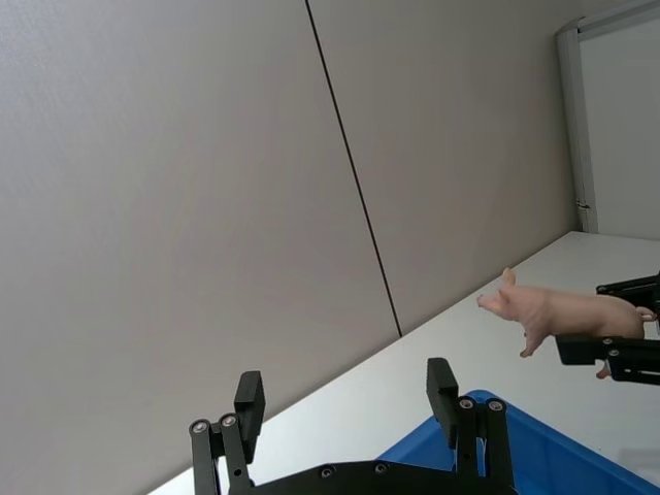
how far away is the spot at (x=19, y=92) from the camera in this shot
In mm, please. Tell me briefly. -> Looking through the camera, the spot at (x=19, y=92) is about 367mm away.
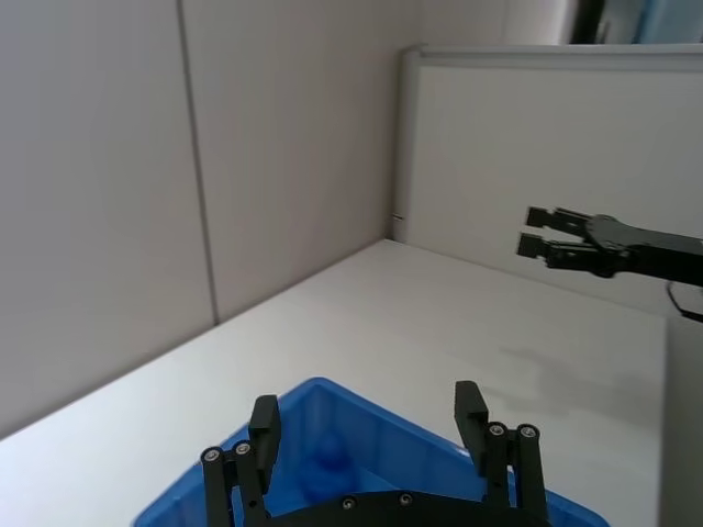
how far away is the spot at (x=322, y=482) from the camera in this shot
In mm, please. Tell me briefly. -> Looking through the camera, the spot at (x=322, y=482) is about 357mm away.
